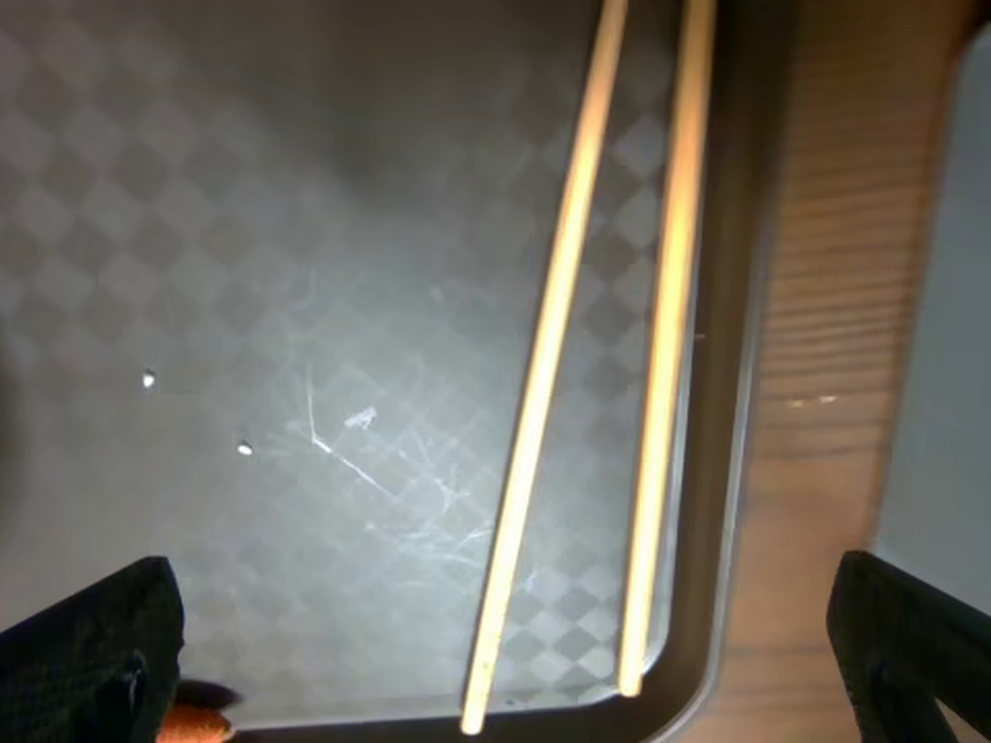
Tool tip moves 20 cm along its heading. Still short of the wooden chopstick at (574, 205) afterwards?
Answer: no
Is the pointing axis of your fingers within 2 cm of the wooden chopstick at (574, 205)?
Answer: no
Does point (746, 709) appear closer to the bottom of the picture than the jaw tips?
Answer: yes
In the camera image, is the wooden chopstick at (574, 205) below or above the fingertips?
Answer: above
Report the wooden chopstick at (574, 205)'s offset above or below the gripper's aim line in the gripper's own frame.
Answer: 3.8 cm up
